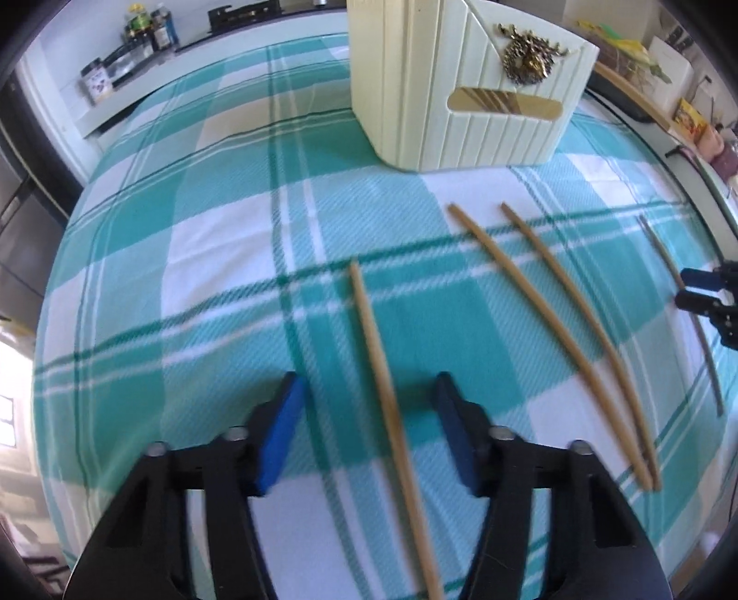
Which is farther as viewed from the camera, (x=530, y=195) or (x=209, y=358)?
(x=530, y=195)

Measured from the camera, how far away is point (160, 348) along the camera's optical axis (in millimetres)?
128

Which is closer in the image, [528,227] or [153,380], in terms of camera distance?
[153,380]

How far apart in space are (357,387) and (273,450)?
0.052m

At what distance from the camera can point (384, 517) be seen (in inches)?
3.84

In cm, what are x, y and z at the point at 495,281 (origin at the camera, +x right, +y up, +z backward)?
(6.9, 1.3, -14.3)

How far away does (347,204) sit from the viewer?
0.539 ft

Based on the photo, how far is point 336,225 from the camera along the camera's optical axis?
15.8 cm

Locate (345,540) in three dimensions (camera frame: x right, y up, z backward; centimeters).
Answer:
(-0.9, -10.2, -9.3)

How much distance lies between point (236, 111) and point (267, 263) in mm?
220

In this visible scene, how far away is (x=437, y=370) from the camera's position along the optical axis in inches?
4.91

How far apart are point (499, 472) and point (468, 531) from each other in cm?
6.5

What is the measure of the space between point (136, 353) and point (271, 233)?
11.1cm

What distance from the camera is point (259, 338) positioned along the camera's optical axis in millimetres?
130

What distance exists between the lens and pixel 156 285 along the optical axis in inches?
5.68

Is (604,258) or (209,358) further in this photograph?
(604,258)

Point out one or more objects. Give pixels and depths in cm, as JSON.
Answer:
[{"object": "cream utensil holder", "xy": [466, 87], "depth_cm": 11.8}]

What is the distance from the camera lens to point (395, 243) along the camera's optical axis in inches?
6.03
